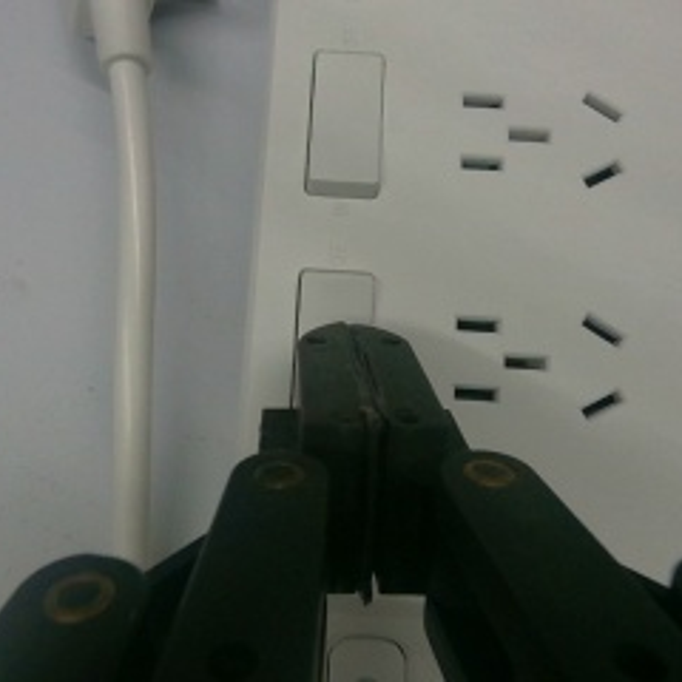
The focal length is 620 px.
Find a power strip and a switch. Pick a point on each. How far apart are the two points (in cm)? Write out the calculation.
Power strip: pixel (481, 200), depth ≈ 11.6 cm
Switch: pixel (348, 72), depth ≈ 11.9 cm
Difference across the image ≈ 3.6 cm
Depth difference = 11.9 − 11.6 = 0.3 cm
Distance = √(difference across the image² + depth difference²) = √(3.6² + 0.3²) = 3.6 cm
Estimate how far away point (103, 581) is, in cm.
5.7
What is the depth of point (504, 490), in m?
0.066
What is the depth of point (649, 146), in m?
0.117
